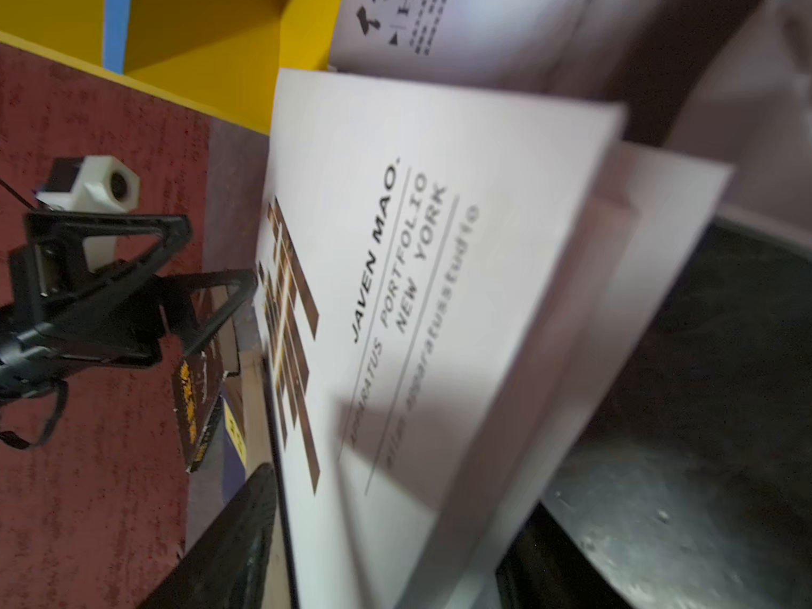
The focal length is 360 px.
In the gripper's frame, the white book at (470, 231) sits relative to its pointing line, up or down, at 69 mm up.
The white book at (470, 231) lies at roughly 57 mm from the camera.
To grasp the white book at (470, 231), the jaws have to slide right.
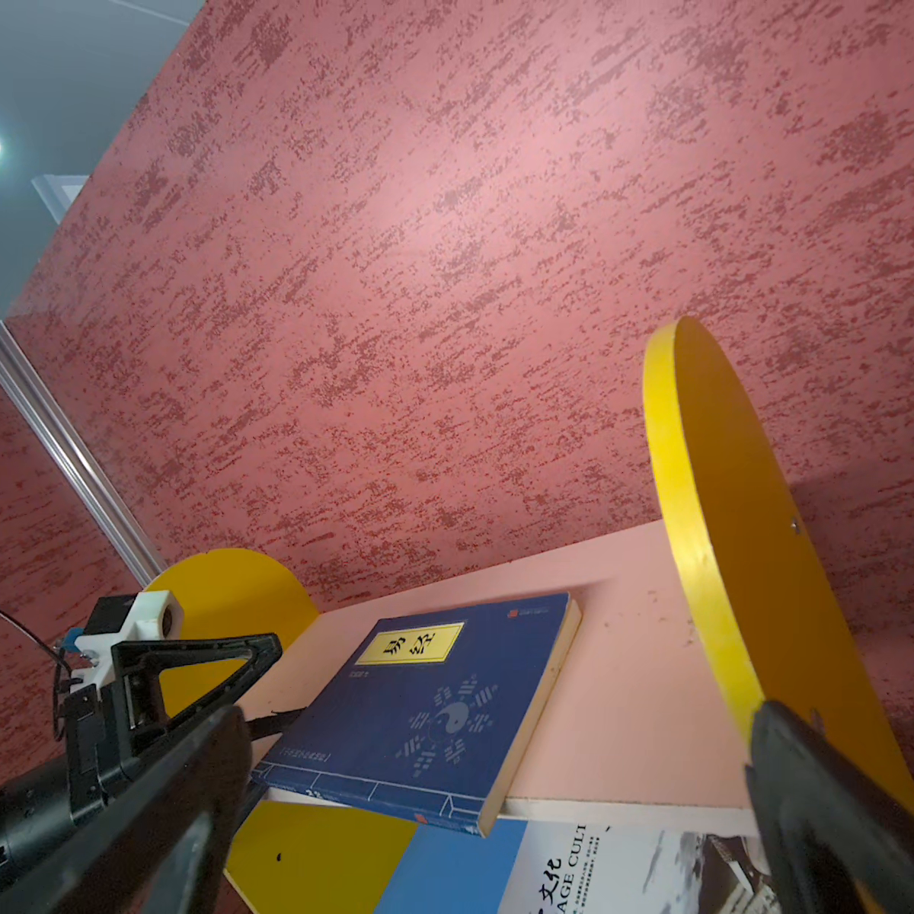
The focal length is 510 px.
The yellow label lies at roughly 367 mm from the camera.
To grasp the navy book, the jaws have to slide left.
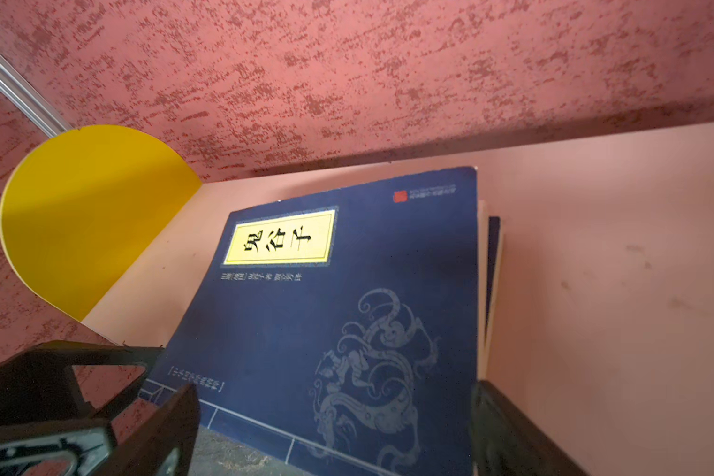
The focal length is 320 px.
The navy book lies at roughly 146 mm from the camera.
To grasp the yellow label at (293, 239), the jaws have to slide left.
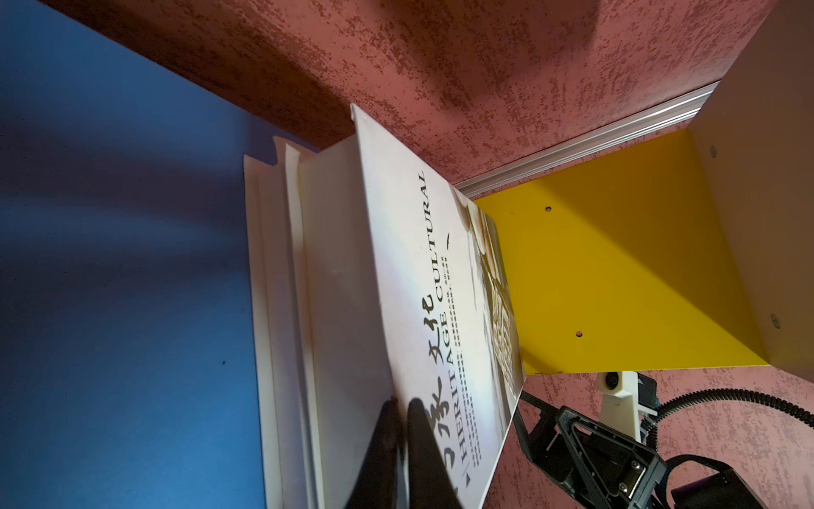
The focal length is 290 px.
The white book lies at roughly 106 mm from the camera.
